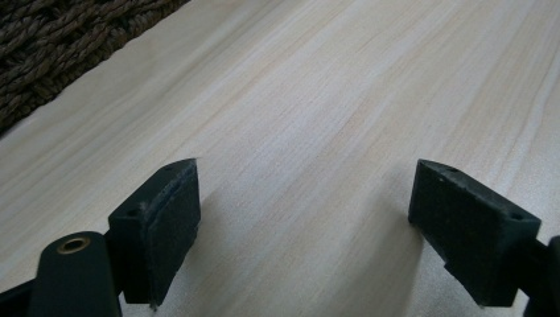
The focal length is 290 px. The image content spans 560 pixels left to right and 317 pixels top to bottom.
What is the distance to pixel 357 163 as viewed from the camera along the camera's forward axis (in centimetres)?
11.6

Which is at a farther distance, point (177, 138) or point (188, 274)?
point (177, 138)

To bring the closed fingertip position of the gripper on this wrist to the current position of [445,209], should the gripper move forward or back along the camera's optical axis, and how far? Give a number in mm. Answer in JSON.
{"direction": "back", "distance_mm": 36}

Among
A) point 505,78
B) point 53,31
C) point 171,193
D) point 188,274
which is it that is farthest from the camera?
point 505,78

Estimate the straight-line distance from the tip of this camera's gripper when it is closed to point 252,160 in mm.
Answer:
22

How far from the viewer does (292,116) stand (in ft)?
0.417

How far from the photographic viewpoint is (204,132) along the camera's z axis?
0.123 m

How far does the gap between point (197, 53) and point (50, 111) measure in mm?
71

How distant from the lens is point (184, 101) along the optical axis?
13.1 cm

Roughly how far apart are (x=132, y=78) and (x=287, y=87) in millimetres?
74

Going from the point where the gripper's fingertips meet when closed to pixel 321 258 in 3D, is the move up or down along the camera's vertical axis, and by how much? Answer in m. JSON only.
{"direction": "down", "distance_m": 0.027}

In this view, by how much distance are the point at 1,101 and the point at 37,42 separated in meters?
0.027

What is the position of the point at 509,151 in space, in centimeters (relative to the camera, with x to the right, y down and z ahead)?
(9.6, -0.3, 11.9)

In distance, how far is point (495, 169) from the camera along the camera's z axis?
4.52 inches

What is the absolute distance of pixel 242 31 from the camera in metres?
0.153

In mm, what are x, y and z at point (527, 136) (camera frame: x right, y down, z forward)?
(106, -10, 122)

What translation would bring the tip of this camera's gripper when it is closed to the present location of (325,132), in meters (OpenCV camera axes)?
(0.010, -0.019, 0.010)

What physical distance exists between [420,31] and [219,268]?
6.12 inches

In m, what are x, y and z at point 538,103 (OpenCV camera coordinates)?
(0.119, -0.025, 0.131)

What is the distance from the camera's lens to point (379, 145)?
0.120 metres

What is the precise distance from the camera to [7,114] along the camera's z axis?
0.116 m

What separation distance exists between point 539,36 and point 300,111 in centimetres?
13.9

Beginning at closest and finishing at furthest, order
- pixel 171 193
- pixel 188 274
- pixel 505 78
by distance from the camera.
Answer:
1. pixel 171 193
2. pixel 188 274
3. pixel 505 78

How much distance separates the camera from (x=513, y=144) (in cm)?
12.0

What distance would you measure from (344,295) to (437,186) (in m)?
0.046

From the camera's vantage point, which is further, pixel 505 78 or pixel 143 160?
pixel 505 78

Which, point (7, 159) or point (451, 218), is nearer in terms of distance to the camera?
point (451, 218)
